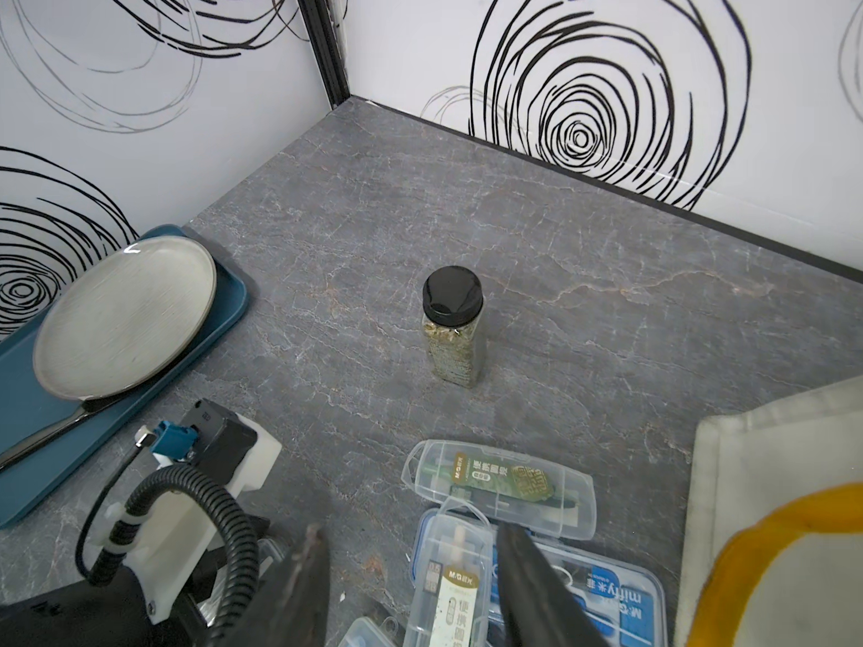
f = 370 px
- Is the jar right of the gripper or left of it? Format: JSON
- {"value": "right"}
- What horizontal-and-vertical displacement aligns the gripper with the yellow strap, in mm? Format: JSON Positive means left and down.
- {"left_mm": -158, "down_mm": 86}
- How far does the black lid sit from the gripper fingertips, in mm? Format: JSON
- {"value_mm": 183}
- Distance from the jaw tips to the yellow strap along the approach axis, in mm? Format: JSON
- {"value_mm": 54}
- How much does the wrist need to advance for the fingertips to be even with the jar, in mm? Format: JSON
- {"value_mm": 168}
